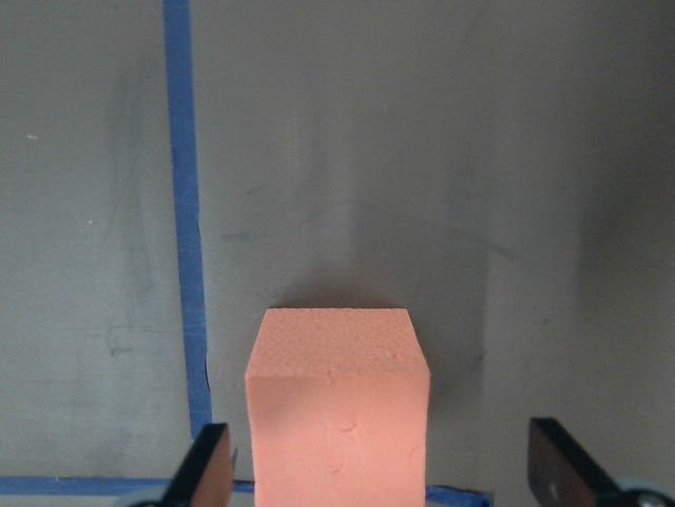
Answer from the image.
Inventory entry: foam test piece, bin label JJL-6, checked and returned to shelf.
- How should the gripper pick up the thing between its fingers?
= Close the fingers evenly on its left and right sides, gently enough not to dent it.
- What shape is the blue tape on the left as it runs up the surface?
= A long, narrow, nearly straight strip
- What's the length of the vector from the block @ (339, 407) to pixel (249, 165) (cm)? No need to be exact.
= 10
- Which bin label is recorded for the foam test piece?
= The recorded bin label is JJL-6.
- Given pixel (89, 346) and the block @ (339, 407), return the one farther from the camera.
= pixel (89, 346)
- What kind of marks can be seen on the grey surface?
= Faint dark scuffs and smudges
